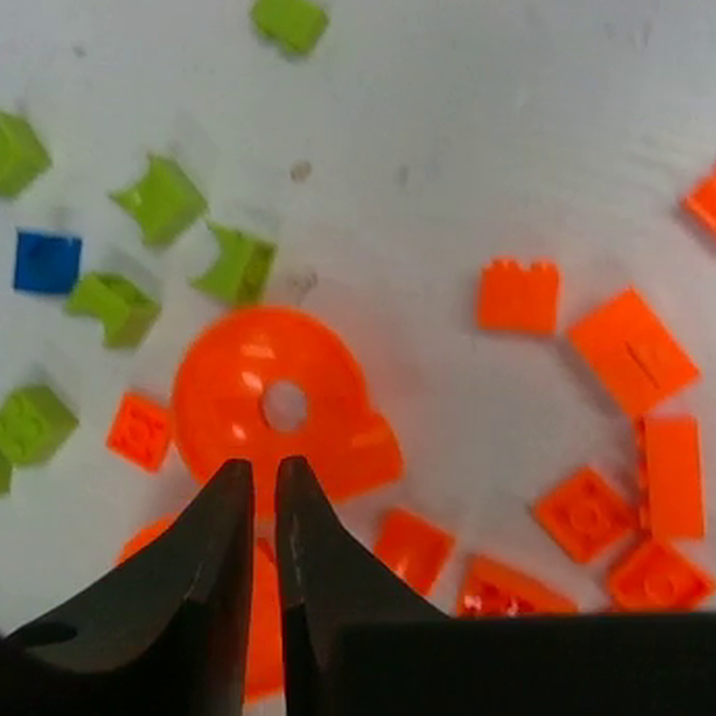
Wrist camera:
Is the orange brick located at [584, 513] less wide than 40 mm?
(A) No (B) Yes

(B) Yes

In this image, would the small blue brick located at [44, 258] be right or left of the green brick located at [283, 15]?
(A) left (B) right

(A) left

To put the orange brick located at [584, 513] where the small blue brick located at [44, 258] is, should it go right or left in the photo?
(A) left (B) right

(A) left

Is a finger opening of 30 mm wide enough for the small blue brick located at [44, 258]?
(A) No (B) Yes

(B) Yes

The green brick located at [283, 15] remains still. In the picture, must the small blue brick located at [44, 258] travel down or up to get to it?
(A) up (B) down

(A) up

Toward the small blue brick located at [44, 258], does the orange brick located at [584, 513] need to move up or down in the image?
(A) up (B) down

(A) up

